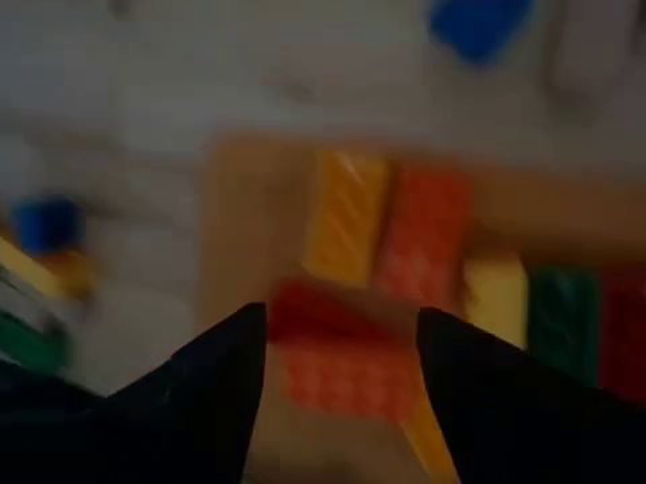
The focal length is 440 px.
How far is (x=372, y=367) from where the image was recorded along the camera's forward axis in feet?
0.712

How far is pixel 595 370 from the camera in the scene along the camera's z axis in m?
0.204

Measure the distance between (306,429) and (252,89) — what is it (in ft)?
0.708

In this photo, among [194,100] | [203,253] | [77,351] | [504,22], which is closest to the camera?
[504,22]

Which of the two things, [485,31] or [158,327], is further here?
[158,327]

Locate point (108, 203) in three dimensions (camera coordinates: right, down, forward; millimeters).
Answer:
(-146, -26, 291)

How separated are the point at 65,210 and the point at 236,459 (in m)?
0.273

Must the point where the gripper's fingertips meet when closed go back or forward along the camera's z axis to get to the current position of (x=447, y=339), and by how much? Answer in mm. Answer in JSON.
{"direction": "back", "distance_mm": 21}

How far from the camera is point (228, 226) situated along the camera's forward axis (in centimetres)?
26.8

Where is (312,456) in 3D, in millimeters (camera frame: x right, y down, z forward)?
(-7, 144, 293)

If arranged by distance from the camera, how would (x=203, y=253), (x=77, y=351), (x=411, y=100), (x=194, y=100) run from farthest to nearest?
(x=77, y=351) > (x=203, y=253) > (x=194, y=100) > (x=411, y=100)

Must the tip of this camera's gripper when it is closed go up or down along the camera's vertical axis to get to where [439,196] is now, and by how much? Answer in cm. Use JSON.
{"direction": "up", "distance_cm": 4.0}

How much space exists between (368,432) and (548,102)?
0.689ft

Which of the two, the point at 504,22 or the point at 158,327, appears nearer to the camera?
the point at 504,22

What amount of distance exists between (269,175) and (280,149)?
1.6 centimetres

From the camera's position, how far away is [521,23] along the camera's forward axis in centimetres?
18.1

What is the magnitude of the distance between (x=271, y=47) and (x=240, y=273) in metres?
0.132

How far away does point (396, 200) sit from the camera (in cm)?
21.1

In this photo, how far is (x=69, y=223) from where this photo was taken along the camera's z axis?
0.295m

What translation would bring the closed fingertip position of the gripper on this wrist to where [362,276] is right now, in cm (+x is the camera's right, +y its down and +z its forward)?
(1.4, -0.2, 11.4)

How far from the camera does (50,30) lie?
10.63 inches

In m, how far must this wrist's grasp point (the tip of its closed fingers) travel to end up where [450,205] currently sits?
0.114

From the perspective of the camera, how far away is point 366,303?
0.252 metres

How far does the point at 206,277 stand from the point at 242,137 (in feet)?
0.307

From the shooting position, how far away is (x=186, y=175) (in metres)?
0.267

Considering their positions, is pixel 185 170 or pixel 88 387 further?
pixel 88 387

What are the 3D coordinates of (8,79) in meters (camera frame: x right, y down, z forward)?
(-0.216, -0.111, 0.290)
